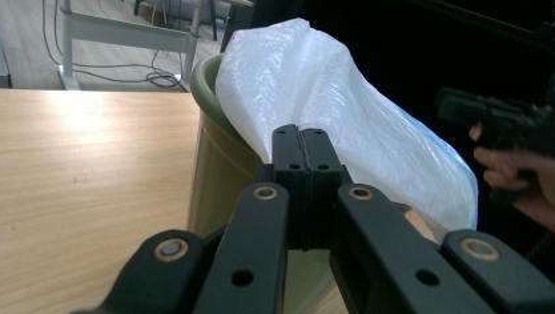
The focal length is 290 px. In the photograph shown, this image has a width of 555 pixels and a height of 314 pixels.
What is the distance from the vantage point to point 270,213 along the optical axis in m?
0.068

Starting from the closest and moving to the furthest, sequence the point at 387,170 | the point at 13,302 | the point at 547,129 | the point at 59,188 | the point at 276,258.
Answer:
1. the point at 276,258
2. the point at 387,170
3. the point at 13,302
4. the point at 547,129
5. the point at 59,188

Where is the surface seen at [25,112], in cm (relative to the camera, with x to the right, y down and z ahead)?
(-35.8, -6.3, 41.0)

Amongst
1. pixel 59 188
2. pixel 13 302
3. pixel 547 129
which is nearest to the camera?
pixel 13 302

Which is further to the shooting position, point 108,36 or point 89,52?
point 89,52

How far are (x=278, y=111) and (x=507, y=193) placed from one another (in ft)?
1.029

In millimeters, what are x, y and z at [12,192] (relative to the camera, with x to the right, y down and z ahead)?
(-277, 37, 301)

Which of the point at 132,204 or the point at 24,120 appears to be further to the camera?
the point at 24,120

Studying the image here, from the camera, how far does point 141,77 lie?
206.8 cm

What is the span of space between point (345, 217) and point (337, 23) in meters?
1.653

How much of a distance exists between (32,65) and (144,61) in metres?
0.754

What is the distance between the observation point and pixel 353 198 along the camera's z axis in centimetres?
7.5

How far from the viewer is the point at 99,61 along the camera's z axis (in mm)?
2061

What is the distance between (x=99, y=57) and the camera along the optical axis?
6.933ft

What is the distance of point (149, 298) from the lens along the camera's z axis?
50 millimetres

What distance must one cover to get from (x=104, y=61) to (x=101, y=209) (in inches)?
86.26

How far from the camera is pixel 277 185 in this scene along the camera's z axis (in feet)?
0.260

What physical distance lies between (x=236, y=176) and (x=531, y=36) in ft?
4.045

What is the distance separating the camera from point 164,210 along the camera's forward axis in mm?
348

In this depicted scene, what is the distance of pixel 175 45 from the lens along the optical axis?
1984 mm

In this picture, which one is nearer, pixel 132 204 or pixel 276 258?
pixel 276 258

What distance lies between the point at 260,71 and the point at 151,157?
311 millimetres

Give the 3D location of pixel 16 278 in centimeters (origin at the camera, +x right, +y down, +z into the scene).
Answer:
(-21.5, 10.0, 23.8)
